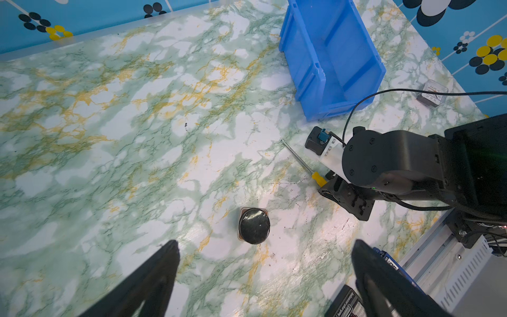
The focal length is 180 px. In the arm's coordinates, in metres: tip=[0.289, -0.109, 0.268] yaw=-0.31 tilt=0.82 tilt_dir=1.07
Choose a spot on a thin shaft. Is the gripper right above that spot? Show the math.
Thin shaft: pixel (297, 157)
Where the gripper would land: (237, 228)
Offset right in the image ≈ 0.134 m
Offset up in the image ≈ 0.128 m
Image right, in the arm's axes = (cos(yaw), sin(yaw)) = (cos(-0.31), sin(-0.31)) = (0.952, -0.305)
Image up, in the arm's axes = (-sin(yaw), cos(yaw)) = (0.305, 0.952)
Move = offset right × image right + offset up × image up = 0.134 × (0.952, -0.305) + 0.128 × (0.305, 0.952) = (0.167, 0.081) m
New position = tip + move = (0.289, -0.109) + (0.167, 0.081) = (0.456, -0.028) m
Distance to move = √(0.167² + 0.081²) = 0.186 m
Lined up (within 0.02 m)? 0.186 ≥ 0.02, so no
